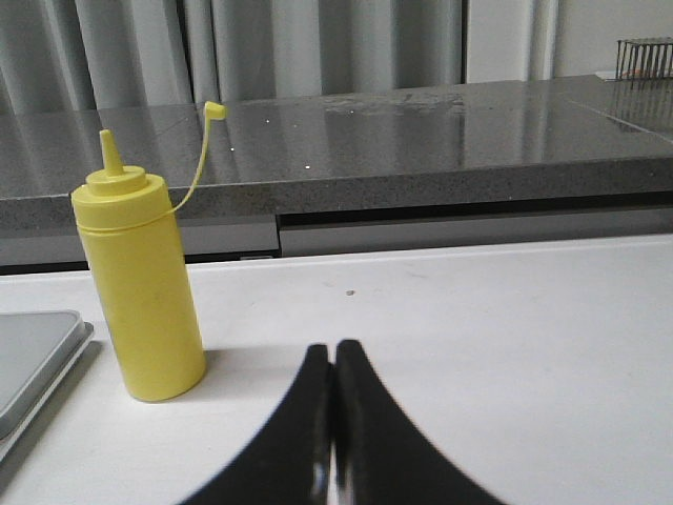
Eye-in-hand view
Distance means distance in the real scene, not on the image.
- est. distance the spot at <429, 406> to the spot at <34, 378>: 0.286 m
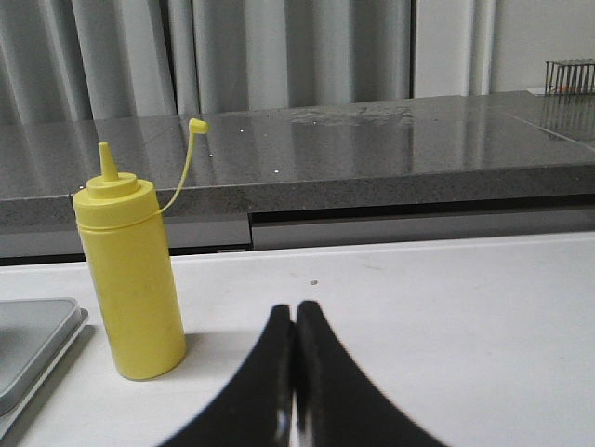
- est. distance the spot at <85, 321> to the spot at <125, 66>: 0.886 m
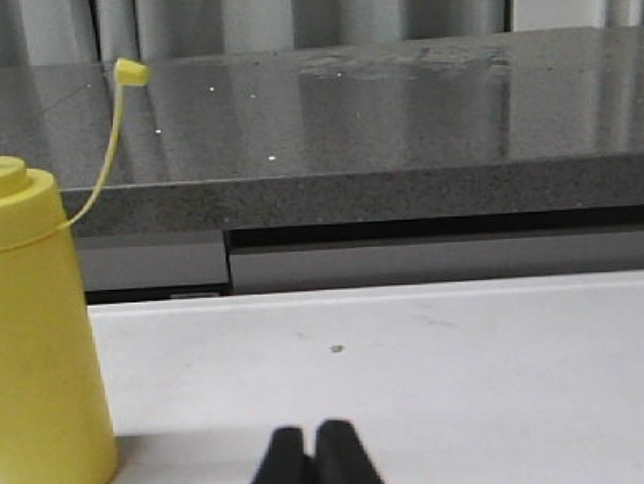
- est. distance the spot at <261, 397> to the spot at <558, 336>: 0.201 m
